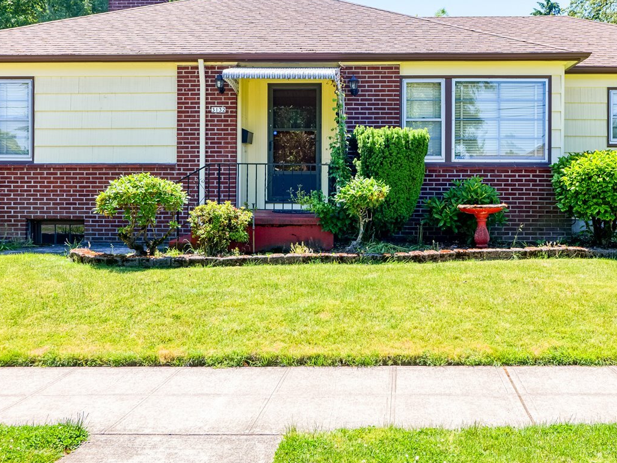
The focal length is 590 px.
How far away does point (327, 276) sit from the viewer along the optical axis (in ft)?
24.0

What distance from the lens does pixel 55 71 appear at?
35.3ft

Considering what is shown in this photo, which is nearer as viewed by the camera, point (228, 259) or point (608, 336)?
point (608, 336)

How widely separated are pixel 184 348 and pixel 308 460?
7.89ft

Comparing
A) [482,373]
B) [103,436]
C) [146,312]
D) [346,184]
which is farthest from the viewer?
[346,184]

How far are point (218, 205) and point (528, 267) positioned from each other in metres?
4.63

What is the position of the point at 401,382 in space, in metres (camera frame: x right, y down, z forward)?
(0.70, 1.11, 4.42)

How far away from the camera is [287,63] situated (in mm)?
10089

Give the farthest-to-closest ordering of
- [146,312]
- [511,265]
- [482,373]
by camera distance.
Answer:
[511,265] → [146,312] → [482,373]

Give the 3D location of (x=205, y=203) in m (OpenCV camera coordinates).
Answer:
(-1.49, -0.43, 8.97)

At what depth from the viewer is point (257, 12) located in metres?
12.4

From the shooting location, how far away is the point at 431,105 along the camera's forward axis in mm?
9946

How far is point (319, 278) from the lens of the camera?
722 cm

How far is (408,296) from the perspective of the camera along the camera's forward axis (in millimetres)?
6362

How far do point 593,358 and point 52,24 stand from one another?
38.7 ft

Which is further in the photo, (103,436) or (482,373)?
(482,373)

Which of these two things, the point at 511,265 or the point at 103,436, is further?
the point at 511,265

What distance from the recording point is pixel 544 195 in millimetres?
9715

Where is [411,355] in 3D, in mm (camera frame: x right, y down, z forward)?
(862, 1013, 4891)

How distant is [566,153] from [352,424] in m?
8.34

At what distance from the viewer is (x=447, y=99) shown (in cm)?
983

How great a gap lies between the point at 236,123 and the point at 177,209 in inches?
92.3

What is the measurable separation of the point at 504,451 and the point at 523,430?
0.33 m
